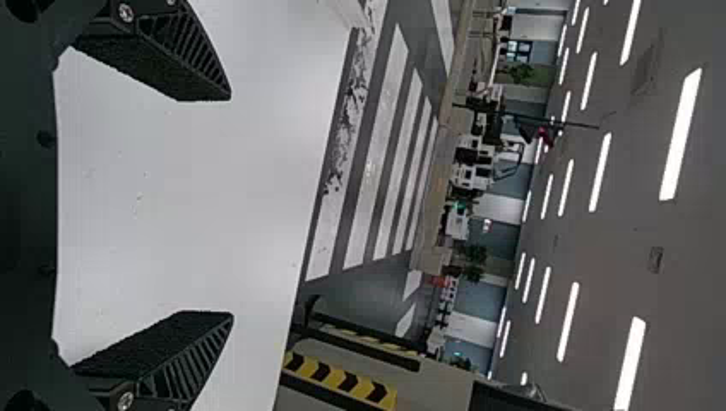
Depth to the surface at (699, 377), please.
Maybe 2.552 m.
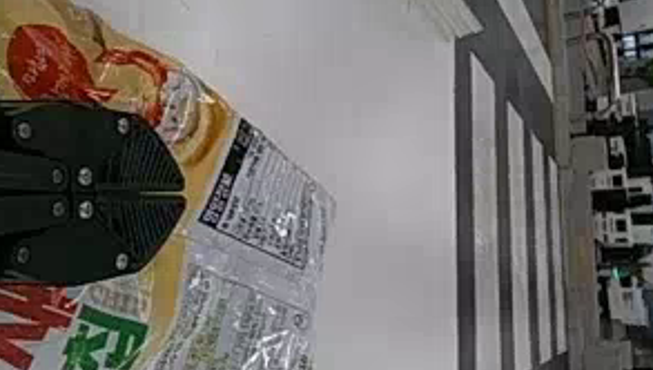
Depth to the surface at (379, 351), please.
Maybe 0.430 m.
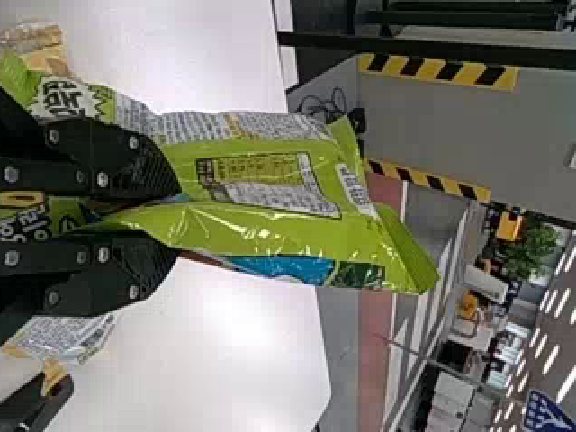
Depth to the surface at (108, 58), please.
Maybe 0.318 m.
